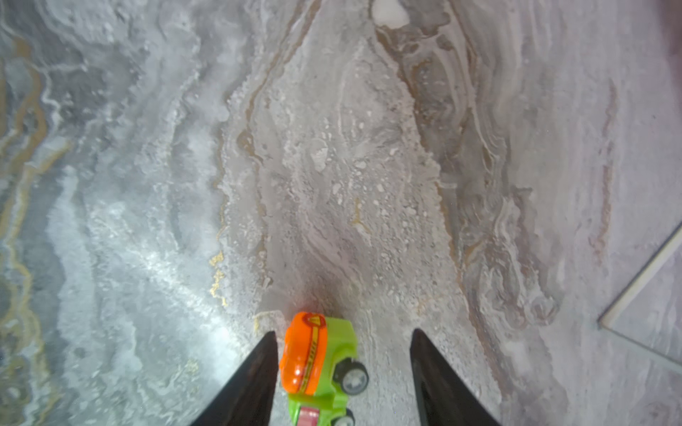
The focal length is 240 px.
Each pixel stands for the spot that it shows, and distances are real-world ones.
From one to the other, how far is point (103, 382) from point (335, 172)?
0.136m

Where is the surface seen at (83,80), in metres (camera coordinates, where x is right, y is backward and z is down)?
(-0.097, -0.090, -0.045)

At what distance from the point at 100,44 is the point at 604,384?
0.394 metres

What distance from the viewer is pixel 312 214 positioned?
0.120m

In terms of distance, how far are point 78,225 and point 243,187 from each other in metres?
0.064

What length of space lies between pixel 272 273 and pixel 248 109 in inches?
2.86

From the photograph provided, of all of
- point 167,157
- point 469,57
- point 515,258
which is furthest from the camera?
point 515,258

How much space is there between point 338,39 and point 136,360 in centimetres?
16.6

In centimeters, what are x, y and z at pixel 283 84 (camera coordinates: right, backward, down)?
(-2.6, -10.8, -5.3)

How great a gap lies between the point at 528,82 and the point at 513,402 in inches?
8.25

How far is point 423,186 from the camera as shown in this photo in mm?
134

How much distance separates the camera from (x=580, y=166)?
0.537ft

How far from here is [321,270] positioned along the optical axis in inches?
4.92

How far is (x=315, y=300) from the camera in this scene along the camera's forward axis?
0.415 ft

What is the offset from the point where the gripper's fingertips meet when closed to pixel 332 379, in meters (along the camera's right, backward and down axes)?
(-0.005, -0.008, 0.018)

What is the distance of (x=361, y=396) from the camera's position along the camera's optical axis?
142 millimetres

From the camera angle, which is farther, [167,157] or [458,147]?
[458,147]

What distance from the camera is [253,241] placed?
0.114 m

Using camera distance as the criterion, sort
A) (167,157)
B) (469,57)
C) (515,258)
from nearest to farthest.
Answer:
(167,157) < (469,57) < (515,258)

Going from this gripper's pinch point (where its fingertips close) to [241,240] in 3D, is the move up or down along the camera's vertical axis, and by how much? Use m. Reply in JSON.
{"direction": "up", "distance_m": 0.037}

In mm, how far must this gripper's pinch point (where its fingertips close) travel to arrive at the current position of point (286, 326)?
42

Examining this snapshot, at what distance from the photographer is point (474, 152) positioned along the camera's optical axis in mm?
140

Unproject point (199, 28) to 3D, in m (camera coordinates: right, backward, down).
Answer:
(-0.058, -0.097, -0.069)

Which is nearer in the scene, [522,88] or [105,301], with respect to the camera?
[105,301]

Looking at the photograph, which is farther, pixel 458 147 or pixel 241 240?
pixel 458 147

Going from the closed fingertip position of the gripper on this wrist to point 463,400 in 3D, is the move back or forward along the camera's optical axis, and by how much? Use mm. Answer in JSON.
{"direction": "back", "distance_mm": 31}

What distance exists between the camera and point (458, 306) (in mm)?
152
